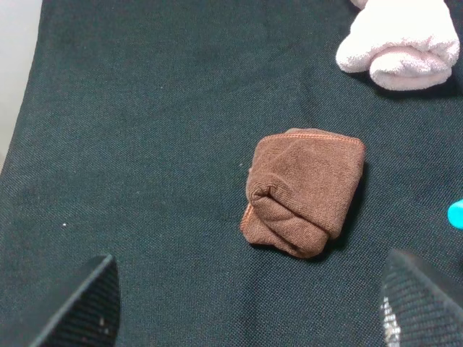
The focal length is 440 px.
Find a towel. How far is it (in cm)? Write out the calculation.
Location: (304, 176)
Edge pixels: (285, 251), (316, 129)
Apparent size = √((316 − 285)² + (251 − 129)²) = 126 px
Real size ≈ 11.3 cm
Depth = focal length × real size ÷ apparent size = 440 × 11.3 ÷ 126 = 39.5 cm
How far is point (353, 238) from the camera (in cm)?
38.1
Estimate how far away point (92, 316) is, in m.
0.091
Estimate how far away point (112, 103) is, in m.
0.475
